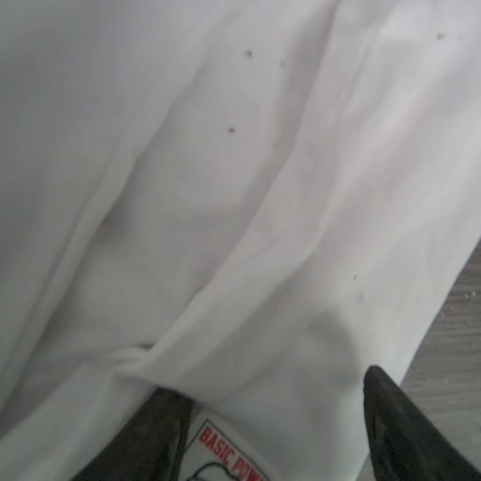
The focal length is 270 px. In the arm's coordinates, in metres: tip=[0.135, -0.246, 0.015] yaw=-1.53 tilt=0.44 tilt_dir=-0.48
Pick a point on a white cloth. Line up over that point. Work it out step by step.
White cloth: pixel (296, 147)
Spot straight below the gripper: (267, 380)
Offset right in the image ≈ 0.010 m
Offset up in the image ≈ 0.078 m
Image right, in the arm's axes = (cos(yaw), sin(yaw)) = (cos(-1.53), sin(-1.53)) = (0.041, -0.999)
Image up, in the arm's axes = (-sin(yaw), cos(yaw)) = (0.999, 0.041)
Move = offset right × image right + offset up × image up = 0.010 × (0.041, -0.999) + 0.078 × (0.999, 0.041) = (0.078, -0.007) m
Goal = tip + move = (0.135, -0.246) + (0.078, -0.007) = (0.213, -0.253) m
Distance to move = √(0.078² + (-0.007)²) = 0.078 m
Lined up before the move (within 0.02 m)? 0.078 ≥ 0.02, so no
